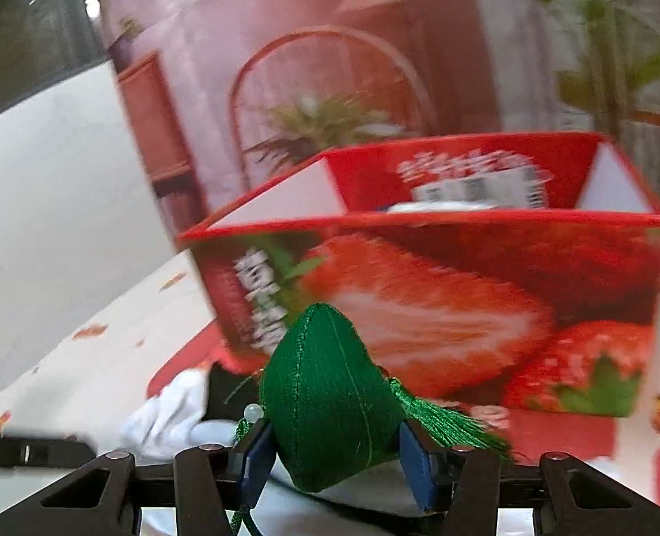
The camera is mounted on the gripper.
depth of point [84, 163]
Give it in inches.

~41.8 in

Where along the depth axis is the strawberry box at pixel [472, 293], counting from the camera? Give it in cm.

~21.6 cm

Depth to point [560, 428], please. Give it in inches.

~8.4 in

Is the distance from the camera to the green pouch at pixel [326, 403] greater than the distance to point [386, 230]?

No

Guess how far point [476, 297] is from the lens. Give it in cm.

~21.6 cm

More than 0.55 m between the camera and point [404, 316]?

No

